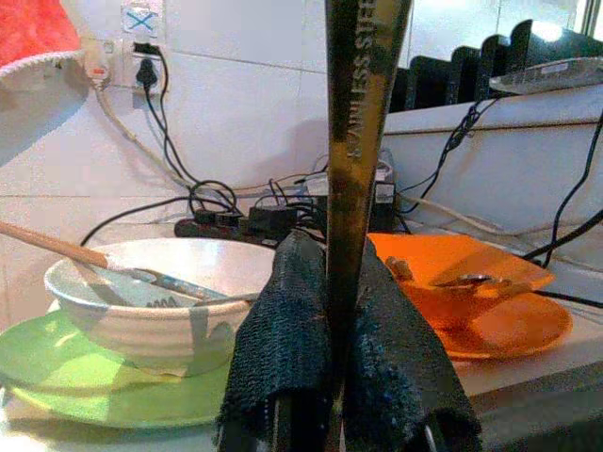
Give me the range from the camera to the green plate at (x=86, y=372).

24.2cm

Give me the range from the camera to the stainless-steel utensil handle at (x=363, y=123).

5.7cm

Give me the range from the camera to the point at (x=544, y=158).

45.1cm

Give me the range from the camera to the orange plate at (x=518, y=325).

32.7cm

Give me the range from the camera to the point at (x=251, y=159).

78.2cm

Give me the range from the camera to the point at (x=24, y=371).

23.6cm

